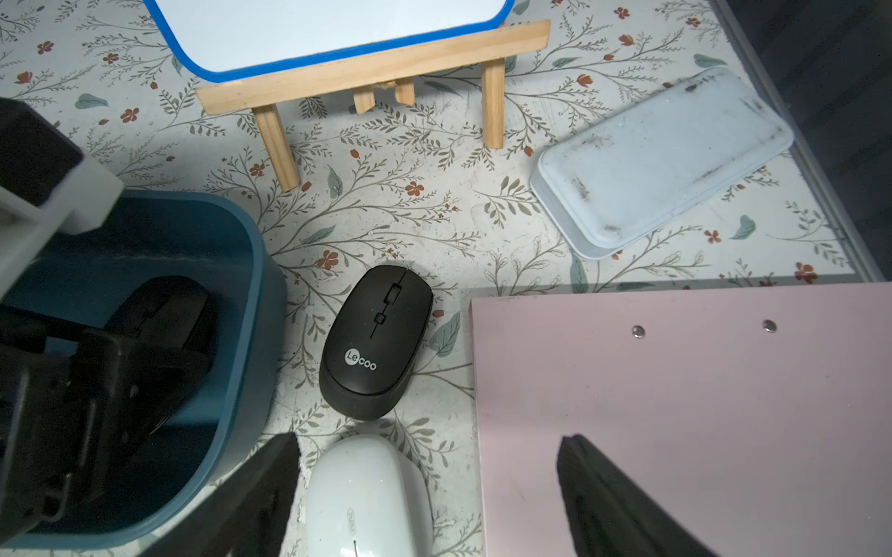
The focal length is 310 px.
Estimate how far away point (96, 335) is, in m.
0.14
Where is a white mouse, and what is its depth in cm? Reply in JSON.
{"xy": [367, 494], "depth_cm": 17.0}
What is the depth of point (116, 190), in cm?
14.6
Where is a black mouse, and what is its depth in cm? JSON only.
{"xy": [376, 333], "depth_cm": 19.8}
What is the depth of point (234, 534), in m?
0.07
